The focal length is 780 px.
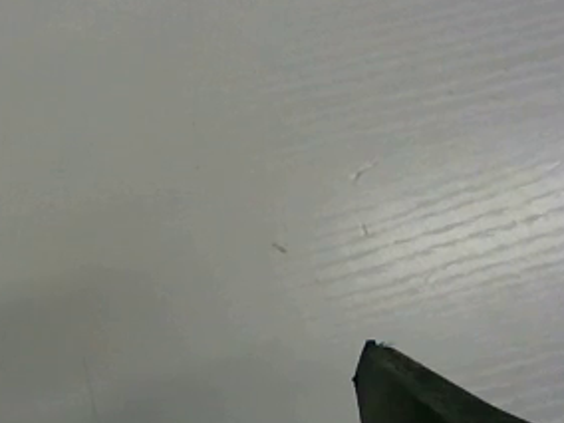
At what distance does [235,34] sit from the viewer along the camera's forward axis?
25.2 cm

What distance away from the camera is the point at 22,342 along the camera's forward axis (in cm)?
23.8

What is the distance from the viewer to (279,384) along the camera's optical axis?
0.240 meters

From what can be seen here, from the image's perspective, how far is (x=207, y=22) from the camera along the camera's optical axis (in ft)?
0.826

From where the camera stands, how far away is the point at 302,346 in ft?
0.793

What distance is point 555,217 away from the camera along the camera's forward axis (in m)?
0.250

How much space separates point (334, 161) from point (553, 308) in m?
0.079

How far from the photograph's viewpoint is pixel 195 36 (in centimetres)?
25.1

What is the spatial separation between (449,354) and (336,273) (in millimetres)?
42

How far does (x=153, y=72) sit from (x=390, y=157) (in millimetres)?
79

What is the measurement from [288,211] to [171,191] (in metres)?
0.037

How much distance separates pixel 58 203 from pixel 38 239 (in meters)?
0.013

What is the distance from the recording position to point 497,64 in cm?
25.4

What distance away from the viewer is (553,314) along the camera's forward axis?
0.808 feet

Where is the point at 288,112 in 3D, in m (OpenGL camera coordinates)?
(0.001, 0.031, -0.250)

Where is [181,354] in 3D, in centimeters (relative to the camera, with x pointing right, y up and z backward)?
(-3.1, -4.5, -24.0)

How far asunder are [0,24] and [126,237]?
0.082 meters

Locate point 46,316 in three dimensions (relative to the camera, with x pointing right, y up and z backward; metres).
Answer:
(-0.075, -0.033, -0.239)
